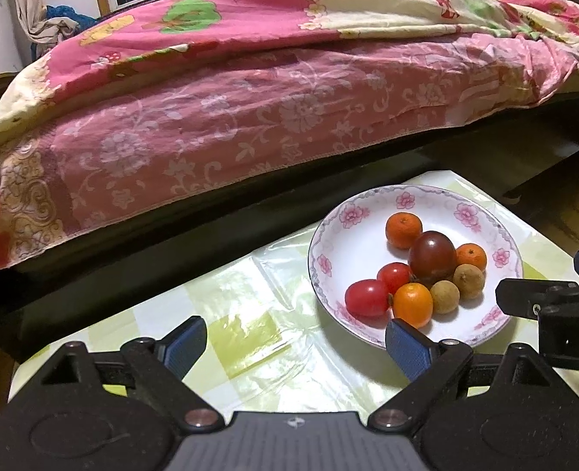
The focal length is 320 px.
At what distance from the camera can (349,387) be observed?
0.681ft

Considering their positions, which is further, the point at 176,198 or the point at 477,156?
the point at 477,156

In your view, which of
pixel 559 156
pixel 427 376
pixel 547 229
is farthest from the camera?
pixel 547 229

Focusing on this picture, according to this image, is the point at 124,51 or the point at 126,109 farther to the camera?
the point at 124,51

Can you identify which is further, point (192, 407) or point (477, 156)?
point (477, 156)

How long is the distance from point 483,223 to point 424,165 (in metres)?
0.122

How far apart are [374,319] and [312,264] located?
0.066 metres

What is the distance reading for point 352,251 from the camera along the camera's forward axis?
0.285 meters

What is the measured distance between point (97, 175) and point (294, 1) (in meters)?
0.292

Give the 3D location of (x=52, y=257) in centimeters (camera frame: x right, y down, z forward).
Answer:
(-23.3, 1.9, 25.2)

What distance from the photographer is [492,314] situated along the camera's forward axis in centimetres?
20.8

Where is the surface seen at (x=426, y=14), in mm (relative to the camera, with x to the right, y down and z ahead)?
(186, -306, 336)

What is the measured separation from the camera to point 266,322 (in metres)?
0.258

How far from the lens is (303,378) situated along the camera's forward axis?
21.8cm

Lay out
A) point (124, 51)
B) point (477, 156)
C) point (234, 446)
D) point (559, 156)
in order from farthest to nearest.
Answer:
point (559, 156)
point (477, 156)
point (124, 51)
point (234, 446)

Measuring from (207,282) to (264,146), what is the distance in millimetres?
137

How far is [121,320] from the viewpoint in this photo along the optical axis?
0.272 metres

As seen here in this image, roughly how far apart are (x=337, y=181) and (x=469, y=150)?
0.213 m

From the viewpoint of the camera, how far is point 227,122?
264 mm

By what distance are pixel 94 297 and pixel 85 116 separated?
17.4 cm

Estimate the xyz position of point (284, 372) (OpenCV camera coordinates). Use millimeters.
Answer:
(-4, 101, 223)

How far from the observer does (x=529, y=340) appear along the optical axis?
19.6 cm

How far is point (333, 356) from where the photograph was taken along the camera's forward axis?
8.98 inches
